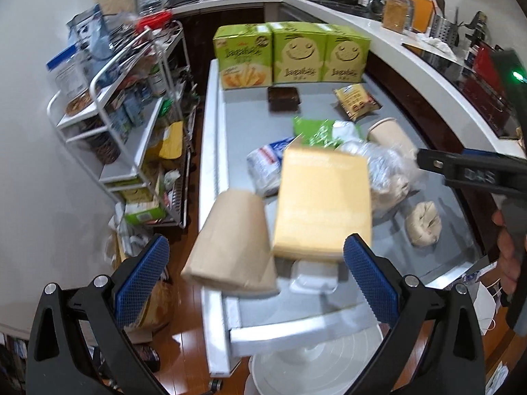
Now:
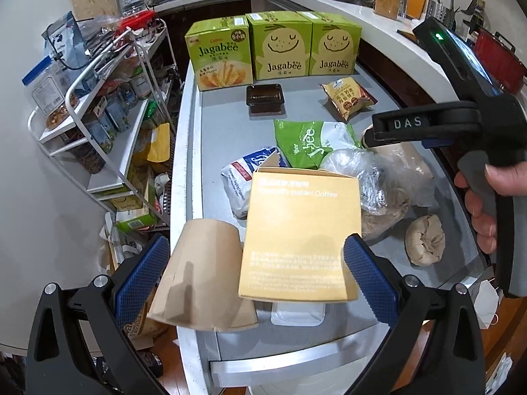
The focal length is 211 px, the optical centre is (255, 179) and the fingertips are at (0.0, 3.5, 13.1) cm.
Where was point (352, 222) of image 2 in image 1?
[362, 198]
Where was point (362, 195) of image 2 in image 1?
[370, 175]
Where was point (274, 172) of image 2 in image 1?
[301, 150]
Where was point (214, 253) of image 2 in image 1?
[247, 218]
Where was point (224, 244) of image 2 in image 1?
[254, 211]
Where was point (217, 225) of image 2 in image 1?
[248, 197]
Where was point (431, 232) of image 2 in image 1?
[428, 216]
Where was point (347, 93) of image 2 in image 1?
[356, 97]
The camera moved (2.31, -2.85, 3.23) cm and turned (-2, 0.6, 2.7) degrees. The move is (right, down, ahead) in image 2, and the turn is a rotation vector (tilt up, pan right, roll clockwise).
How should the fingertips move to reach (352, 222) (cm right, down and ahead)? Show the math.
In image 1: (362, 198)
Lens distortion: too large to triangulate
Depth by eye ~ 12.4 cm
Right of the camera ~ 6.3 cm
Down from the camera ~ 2.8 cm
Offset = (right, down, depth) - fingertips = (6.3, 2.8, 12.4) - (0.0, 3.5, 13.1) = (6.3, -0.7, -0.7) cm
Between the fingers? no
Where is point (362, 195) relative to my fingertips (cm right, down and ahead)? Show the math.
In image 1: (370, 175)
Lens distortion: noticeable, but triangulation still works here
Without the rotation = (370, 175) rotated by (2, -0.6, -2.7) degrees = (367, 162)
Parallax in y = 162 - 195 = -33 px
Pixels from centre = 162 - 179 = -17 px
Depth = (focal length * move down - pixels from centre * move ahead) / parallax = (211 * (-2.85) - (-17) * 3.23) / (-33) = (-601.35 - (-54.91)) / (-33) = -546.44 / (-33) = 16.6 cm
Right of the camera ~ 9.4 cm
Down from the camera ~ 1.3 cm
Offset = (right, down, depth) - fingertips = (9.4, 1.3, 16.6) - (0.0, 3.5, 13.1) = (9.4, -2.2, 3.5) cm
Between the fingers? no
